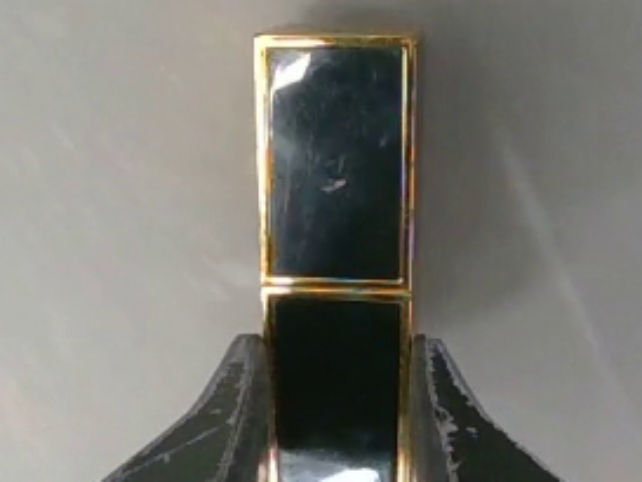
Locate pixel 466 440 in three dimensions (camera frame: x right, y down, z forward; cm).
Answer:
(1.6, 2.2, 10.1)

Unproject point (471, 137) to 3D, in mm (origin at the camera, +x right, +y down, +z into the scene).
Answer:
(27, -18, 162)

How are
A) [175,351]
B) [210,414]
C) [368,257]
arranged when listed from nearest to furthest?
[210,414], [368,257], [175,351]

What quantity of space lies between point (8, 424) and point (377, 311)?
9.6 centimetres

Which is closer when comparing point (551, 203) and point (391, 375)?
point (391, 375)

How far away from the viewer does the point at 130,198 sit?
172mm

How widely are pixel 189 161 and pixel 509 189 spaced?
0.190 feet

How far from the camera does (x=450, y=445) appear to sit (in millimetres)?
99

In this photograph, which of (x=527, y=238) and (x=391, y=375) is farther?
(x=527, y=238)

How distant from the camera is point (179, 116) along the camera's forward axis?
16.5cm

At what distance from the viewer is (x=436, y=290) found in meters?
0.17

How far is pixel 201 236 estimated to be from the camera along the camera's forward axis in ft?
0.57

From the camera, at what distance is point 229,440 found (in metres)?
0.10

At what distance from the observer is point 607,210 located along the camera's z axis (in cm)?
16.5

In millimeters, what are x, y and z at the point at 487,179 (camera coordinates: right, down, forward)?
(30, -11, 165)

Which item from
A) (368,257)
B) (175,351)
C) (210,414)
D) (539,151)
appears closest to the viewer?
(210,414)

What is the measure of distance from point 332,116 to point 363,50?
1.0cm

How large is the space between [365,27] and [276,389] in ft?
0.20

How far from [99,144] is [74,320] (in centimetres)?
3.8

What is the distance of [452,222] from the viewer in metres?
0.17

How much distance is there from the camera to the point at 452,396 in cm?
11.6

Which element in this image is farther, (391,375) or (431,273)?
(431,273)
